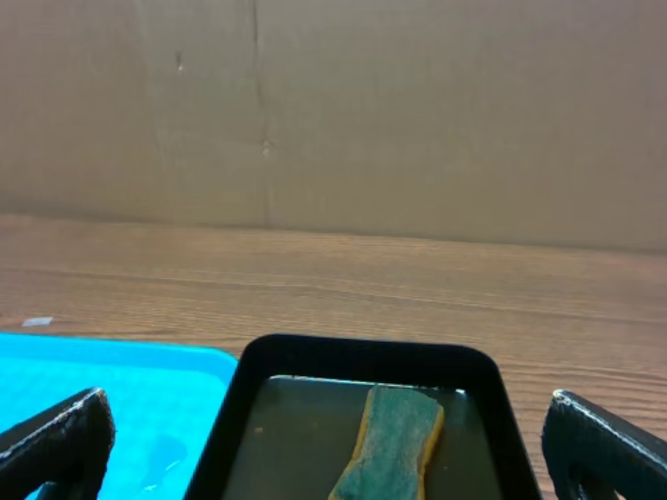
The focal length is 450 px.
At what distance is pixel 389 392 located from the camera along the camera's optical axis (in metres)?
0.316

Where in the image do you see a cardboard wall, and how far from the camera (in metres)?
(331, 111), 0.577 metres

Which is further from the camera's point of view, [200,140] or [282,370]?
[200,140]

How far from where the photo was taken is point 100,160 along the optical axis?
0.645 m

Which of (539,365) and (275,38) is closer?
(539,365)

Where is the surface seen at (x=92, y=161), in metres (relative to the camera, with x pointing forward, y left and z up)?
(0.648, 0.352, 0.129)

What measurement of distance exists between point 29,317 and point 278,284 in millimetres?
256

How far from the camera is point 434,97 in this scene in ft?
1.823

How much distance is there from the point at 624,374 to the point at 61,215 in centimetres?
76.2

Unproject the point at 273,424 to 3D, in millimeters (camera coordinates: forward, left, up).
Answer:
(326, 44, -126)

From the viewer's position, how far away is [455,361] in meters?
0.343

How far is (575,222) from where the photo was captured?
1.996 ft

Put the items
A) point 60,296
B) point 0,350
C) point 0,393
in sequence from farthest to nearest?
1. point 60,296
2. point 0,350
3. point 0,393

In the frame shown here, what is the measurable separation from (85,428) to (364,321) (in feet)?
1.233

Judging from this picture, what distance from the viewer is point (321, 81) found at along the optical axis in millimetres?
561

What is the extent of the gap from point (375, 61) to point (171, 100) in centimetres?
27.2

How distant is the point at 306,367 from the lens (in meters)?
0.360

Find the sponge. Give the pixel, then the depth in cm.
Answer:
(386, 438), 28.4 cm

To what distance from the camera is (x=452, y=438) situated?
0.310 m
